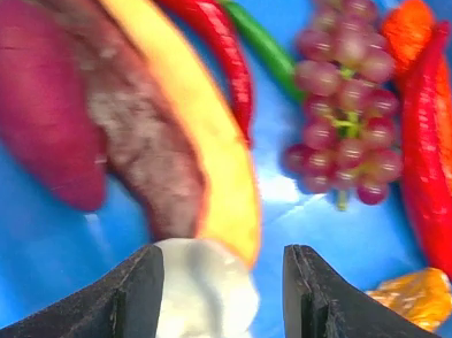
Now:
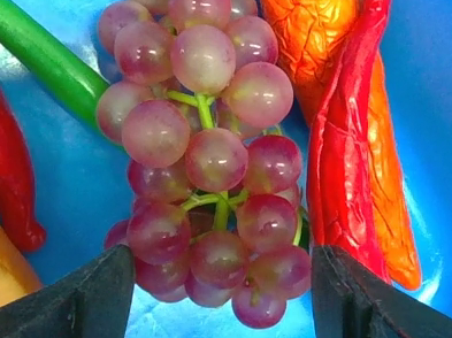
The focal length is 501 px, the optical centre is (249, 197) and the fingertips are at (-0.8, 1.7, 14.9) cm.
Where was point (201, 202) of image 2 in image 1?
[341, 124]
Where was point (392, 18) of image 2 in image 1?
out of view
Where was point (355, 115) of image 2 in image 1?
[429, 86]
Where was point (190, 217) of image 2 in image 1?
[337, 127]
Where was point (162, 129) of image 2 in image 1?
[326, 76]
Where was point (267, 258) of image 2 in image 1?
[377, 152]
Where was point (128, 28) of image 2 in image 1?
[313, 36]
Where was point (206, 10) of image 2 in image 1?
[352, 27]
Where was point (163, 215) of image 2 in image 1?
[322, 123]
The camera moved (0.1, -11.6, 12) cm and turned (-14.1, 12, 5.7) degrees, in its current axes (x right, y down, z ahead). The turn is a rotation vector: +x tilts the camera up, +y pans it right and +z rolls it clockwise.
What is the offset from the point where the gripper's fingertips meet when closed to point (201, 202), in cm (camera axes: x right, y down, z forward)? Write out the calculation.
Same point in image 1: (341, 124)
Lens distortion: small
Corrected for the turn = (341, 124) rotated by (14.1, -12, -5.7) degrees = (223, -12)
Parallax in y = -12 - 202 = -214 px
Pixels from centre = -12 - 197 = -209 px
Depth = (focal length * move down - pixels from centre * move ahead) / parallax = (501 * (-11.6) - (-209) * 12) / (-214) = (-5811.6 - (-2508)) / (-214) = -3303.6 / (-214) = 15.4 cm
Right of the camera = (x - centre x) * depth / focal length = (201 - 249) * 15.4 / 501 = -1.5 cm
Down from the camera = (y - centre y) * depth / focal length = (202 - 197) * 15.4 / 501 = 0.2 cm
Offset = (right, down, depth) - fingertips = (-1.5, 0.2, 15.4) - (-0.8, 1.7, 14.9) = (-0.7, -1.5, 0.5) cm
If I closed now, would that point be between the fingertips? maybe
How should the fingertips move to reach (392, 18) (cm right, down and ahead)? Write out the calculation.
Same point in image 1: out of view, so can't triangulate
Estimated depth ≈ 17.0 cm
Right of the camera = (x - centre x) * depth / focal length = (392 - 249) * 17.0 / 501 = 4.9 cm
Down from the camera = (y - centre y) * depth / focal length = (18 - 197) * 17.0 / 501 = -6.1 cm
Offset = (right, down, depth) - fingertips = (4.9, -6.1, 17.0) - (-0.8, 1.7, 14.9) = (5.7, -7.8, 2.1) cm
If I closed now, would that point be between the fingertips? no
